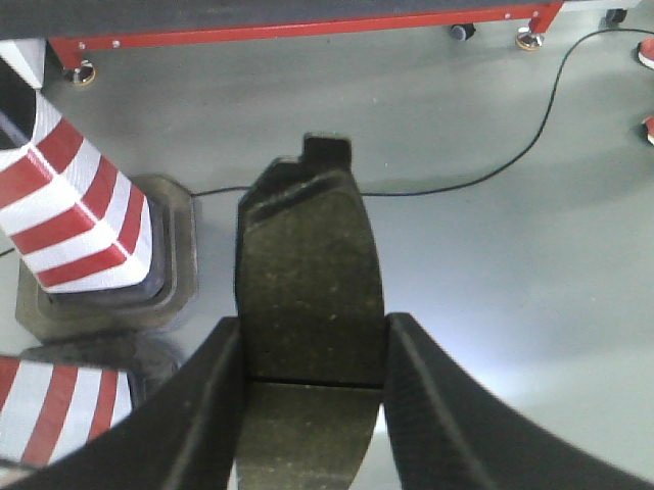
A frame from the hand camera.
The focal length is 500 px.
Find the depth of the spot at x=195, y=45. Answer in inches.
54.7 inches.

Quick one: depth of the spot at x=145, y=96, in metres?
1.313 metres.

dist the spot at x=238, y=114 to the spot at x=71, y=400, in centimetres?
77.6 centimetres.

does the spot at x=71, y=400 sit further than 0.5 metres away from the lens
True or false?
True.

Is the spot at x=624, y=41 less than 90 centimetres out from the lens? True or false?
False.

